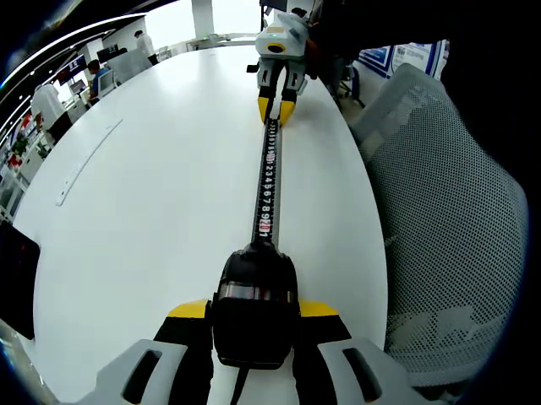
- nearer the camera, the surface at (252, 270) or the surface at (260, 80): surface at (252, 270)
- shallower of the surface at (133, 136) and the surface at (341, 202): surface at (341, 202)
- deeper object, the surface at (187, 279) vs the surface at (303, 210): surface at (303, 210)
- distance from camera to the surface at (330, 142) (inches): 10.7
